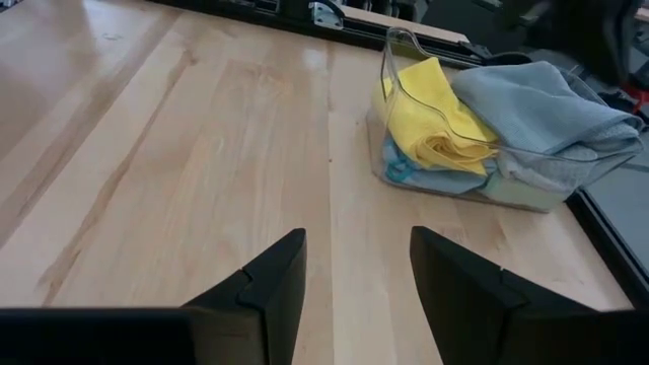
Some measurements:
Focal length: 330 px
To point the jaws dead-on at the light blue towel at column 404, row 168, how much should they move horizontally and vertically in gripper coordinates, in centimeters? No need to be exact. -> Right 7 cm / down 5 cm
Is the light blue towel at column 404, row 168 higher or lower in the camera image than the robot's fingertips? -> Higher
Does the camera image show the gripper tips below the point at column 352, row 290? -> No
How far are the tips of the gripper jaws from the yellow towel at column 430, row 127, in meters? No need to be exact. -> 0.23 m
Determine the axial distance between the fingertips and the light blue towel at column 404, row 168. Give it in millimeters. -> 236 mm
